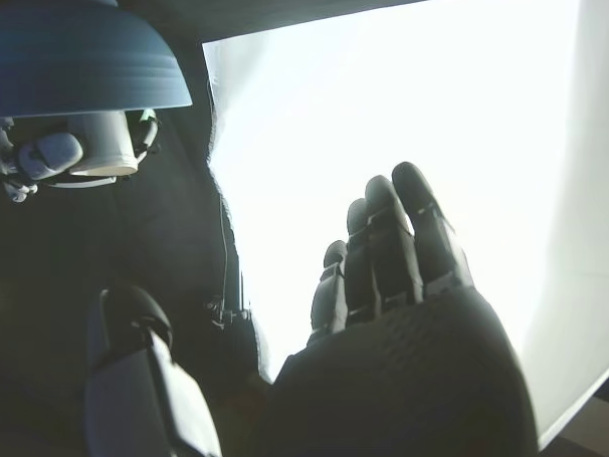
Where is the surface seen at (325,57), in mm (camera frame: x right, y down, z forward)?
(19, -157, 288)

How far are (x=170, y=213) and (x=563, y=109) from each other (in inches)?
25.43

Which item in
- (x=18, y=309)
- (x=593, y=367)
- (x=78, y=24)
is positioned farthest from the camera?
(x=18, y=309)

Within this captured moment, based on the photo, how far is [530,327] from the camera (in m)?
0.265

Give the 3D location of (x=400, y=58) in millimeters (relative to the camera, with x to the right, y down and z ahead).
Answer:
(77, -137, 248)

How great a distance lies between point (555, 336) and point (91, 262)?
28.48 inches

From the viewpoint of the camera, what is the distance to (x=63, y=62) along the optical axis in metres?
0.173

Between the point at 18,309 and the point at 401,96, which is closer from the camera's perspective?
the point at 401,96

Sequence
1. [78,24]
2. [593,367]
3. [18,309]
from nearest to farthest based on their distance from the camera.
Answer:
[78,24] < [593,367] < [18,309]

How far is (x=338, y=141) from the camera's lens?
0.322 m

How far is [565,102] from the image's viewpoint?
0.631 ft

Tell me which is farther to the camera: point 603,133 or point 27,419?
point 27,419

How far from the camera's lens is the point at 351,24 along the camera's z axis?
0.851ft

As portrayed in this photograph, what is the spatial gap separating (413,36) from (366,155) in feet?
0.354

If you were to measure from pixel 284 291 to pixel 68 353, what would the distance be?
46.2 cm

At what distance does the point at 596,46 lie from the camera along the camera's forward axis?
17.2 cm

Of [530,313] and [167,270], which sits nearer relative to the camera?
[530,313]

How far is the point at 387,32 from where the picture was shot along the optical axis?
24.5 centimetres

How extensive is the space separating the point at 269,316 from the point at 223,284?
10.0 cm

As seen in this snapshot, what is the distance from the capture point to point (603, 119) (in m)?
0.181

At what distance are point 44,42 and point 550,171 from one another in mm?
324

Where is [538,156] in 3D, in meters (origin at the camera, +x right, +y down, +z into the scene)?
(0.170, -0.053, 0.215)

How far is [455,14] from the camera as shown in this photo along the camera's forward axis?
0.213 meters
